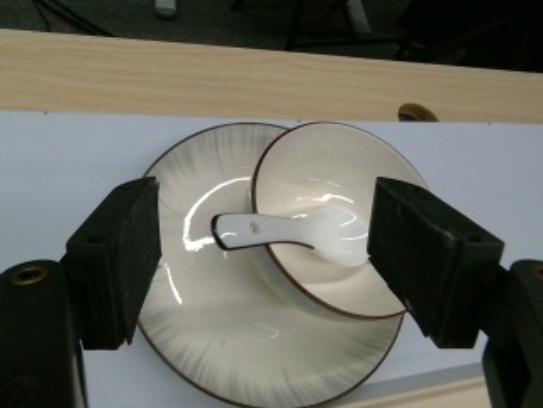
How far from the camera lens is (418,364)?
25.6 centimetres

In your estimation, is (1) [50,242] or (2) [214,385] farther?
(1) [50,242]

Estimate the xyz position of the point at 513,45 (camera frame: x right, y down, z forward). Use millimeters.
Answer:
(775, -511, 1246)

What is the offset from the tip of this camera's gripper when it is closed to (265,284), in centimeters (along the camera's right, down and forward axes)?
(-0.5, 5.0, 12.7)

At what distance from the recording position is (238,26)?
128.4cm

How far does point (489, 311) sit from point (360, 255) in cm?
17.9

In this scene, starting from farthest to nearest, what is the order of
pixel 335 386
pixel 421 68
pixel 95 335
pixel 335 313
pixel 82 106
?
1. pixel 421 68
2. pixel 82 106
3. pixel 335 386
4. pixel 335 313
5. pixel 95 335

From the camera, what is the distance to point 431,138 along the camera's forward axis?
353 millimetres

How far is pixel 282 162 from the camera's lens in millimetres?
224

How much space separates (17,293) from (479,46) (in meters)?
1.589

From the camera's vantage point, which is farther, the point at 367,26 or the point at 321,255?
the point at 367,26

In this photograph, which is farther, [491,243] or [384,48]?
[384,48]

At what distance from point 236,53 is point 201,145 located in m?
0.160

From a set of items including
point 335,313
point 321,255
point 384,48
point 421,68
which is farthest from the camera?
point 384,48

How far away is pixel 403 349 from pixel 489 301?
8.07 inches

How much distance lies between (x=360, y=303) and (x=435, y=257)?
0.576 feet

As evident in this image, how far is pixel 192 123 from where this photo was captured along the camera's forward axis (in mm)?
287

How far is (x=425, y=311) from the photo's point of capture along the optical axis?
84mm

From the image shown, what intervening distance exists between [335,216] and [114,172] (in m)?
0.157

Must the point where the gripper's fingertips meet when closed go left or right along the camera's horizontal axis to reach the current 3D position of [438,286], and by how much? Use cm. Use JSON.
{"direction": "right", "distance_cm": 3.4}

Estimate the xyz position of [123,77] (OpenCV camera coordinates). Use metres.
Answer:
(-0.130, -0.111, 0.312)

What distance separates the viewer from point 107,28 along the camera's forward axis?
44.13 inches

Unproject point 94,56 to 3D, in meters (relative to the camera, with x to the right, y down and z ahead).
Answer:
(-0.157, -0.130, 0.313)

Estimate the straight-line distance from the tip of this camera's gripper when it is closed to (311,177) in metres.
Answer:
0.139

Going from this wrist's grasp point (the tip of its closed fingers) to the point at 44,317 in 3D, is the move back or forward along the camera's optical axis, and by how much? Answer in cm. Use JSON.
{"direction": "back", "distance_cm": 5.6}

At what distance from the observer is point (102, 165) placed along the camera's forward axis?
0.250 meters

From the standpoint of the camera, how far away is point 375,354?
220 mm
